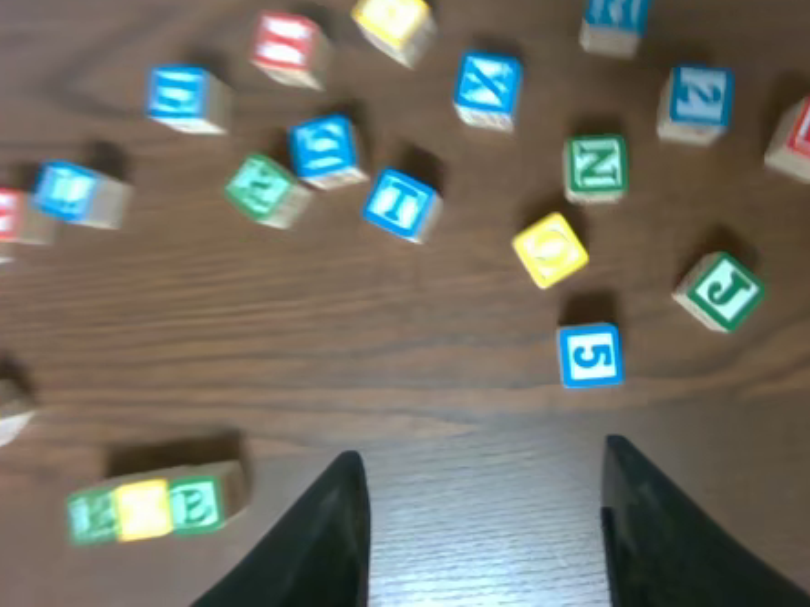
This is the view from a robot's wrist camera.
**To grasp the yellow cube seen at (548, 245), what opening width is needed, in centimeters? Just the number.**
2.9

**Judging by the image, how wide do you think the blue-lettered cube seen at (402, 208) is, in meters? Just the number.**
0.036

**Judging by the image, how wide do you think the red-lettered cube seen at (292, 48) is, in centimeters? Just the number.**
4.1

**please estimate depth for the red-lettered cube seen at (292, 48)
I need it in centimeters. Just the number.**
33.0

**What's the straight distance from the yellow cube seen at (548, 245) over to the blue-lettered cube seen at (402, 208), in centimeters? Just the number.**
8.0

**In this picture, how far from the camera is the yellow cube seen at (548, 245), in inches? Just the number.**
12.2

